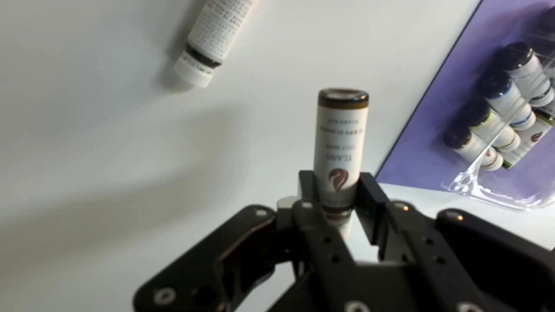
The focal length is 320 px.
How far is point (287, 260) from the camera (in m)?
0.125
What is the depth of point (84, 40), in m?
0.175
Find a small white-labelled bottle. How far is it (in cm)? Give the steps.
Pixel: (341, 142)
Opposite edges: (333, 220), (344, 88)
Apparent size = √((344 − 333)² + (220 − 88)²) = 132 px
Physical size ≈ 6.5 cm
Distance = focal length × physical size / apparent size = 320 × 6.5 / 132 = 15.8 cm
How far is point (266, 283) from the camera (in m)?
0.353
